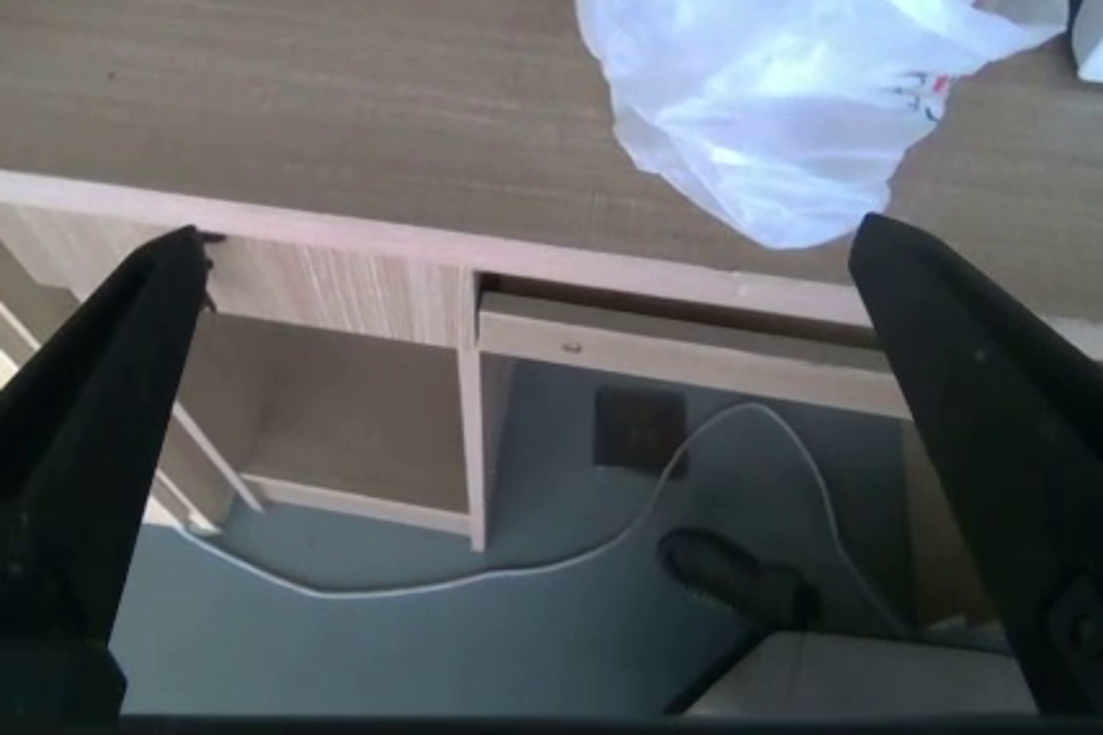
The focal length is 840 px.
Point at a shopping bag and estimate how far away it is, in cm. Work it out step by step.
Pixel: (807, 39)
Edge pixels: (581, 28), (1063, 28)
Apparent size = 1063 - 581 = 482 px
True size: about 19.4 cm
Distance from the camera = focal length * true size / apparent size = 840 * 19.4 / 482 = 33.8 cm
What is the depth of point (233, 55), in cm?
44.4
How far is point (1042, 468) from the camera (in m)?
0.088
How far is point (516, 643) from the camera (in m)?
0.934
